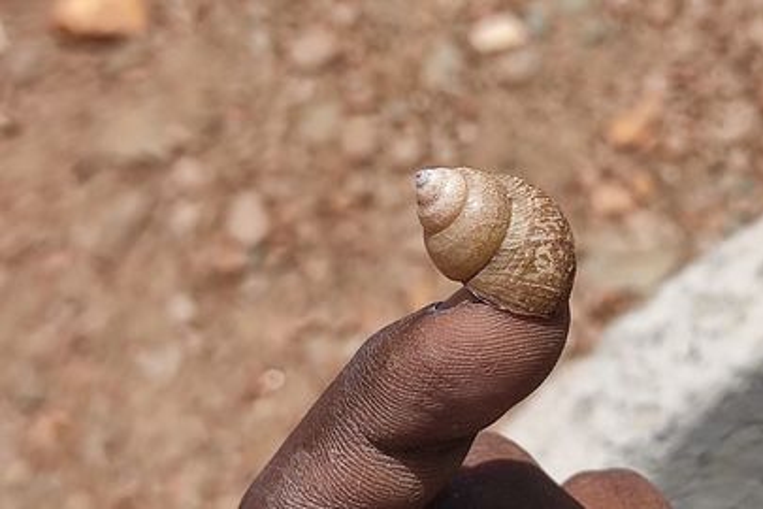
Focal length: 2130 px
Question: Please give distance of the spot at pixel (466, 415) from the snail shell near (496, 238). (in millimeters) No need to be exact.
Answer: 21 millimeters

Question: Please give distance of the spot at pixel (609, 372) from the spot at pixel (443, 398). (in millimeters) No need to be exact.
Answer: 85 millimeters

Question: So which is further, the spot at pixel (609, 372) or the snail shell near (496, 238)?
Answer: the spot at pixel (609, 372)

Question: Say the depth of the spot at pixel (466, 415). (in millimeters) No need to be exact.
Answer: 255 millimeters

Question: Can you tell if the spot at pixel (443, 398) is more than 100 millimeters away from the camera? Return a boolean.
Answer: true

